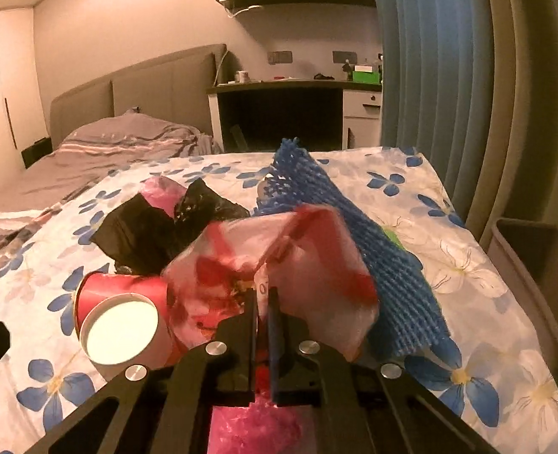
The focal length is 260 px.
Prompt: Distance of the red-and-white plastic bag at [296, 262] from camera < 260 millimeters?
Response: Yes

Prompt: Camera-to-surface at [131, 107] range? In mm, please.
Response: 1551

Prompt: How far are the black plastic bag at [160, 227] and the upturned paper cup at [121, 331] from each other? In mm, please.
Response: 113

Prompt: From the camera's point of view, is the crumpled pink wrapper at [254, 435] more than 250 millimeters away?
Response: No

Prompt: Let me know the depth of the surface at [145, 110]. In mm, please.
Response: 1543

Prompt: Let me know the depth of the upturned paper cup at [121, 331]. In mm, please.
Response: 122

Prompt: Distance to the black plastic bag at [160, 227] exceeds distance to the blue foam netting at [368, 245] by how much? In mm, please.
Response: 43

